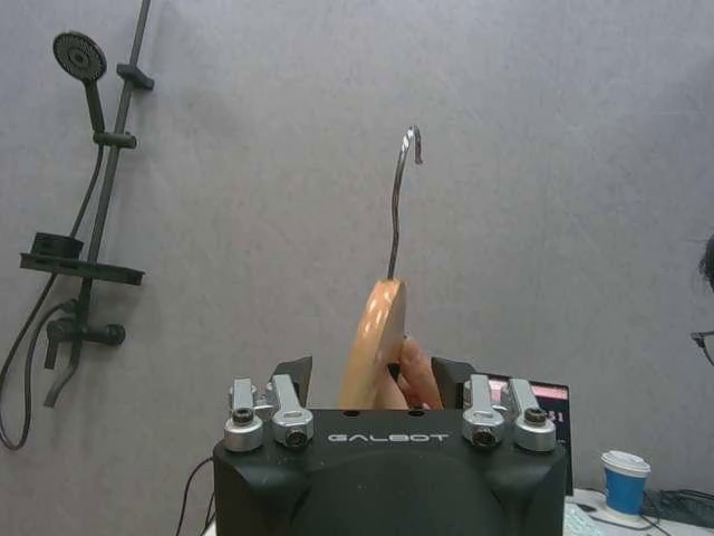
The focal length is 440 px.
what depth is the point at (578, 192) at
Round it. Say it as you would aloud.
One hundred seventeen centimetres.
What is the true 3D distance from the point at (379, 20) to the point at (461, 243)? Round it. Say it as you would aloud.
Sixty-eight centimetres.
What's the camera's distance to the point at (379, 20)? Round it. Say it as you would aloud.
One hundred twenty-five centimetres.
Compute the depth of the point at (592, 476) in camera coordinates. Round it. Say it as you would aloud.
One hundred nine centimetres.
